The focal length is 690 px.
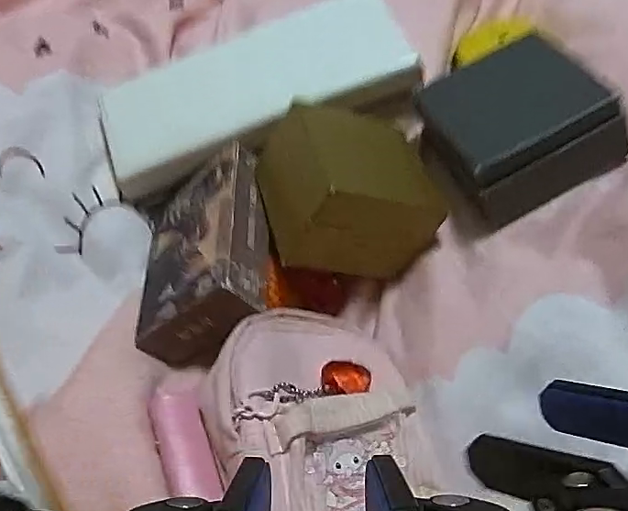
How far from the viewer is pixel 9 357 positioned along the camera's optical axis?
0.849ft

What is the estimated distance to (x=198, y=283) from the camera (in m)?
0.26

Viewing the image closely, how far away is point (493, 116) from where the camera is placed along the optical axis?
275mm

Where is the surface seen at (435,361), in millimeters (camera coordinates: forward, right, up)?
(265, 48, -42)

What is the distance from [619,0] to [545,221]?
170mm

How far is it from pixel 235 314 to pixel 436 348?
8.1 centimetres

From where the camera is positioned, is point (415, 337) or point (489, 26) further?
point (489, 26)

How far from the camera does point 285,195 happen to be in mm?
273

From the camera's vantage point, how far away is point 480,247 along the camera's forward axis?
0.28 meters

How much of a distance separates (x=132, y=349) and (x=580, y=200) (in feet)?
0.65

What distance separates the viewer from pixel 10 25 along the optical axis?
347mm

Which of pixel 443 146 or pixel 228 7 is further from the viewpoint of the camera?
pixel 228 7

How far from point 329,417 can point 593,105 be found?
0.16 meters

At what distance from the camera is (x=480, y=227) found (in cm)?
28.3

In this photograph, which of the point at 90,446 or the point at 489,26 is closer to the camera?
the point at 90,446

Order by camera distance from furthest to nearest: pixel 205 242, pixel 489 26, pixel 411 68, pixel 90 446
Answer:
pixel 489 26 > pixel 411 68 > pixel 205 242 > pixel 90 446

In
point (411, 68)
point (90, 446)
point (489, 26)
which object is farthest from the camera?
point (489, 26)

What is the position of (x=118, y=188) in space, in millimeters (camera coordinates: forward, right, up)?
(310, -91, 32)

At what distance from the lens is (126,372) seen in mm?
266

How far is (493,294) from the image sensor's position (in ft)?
0.88

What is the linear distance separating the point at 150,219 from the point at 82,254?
37mm

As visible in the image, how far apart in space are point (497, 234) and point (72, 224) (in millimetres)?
188

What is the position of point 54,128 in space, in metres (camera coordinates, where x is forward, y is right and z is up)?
(0.312, -0.125, 0.063)
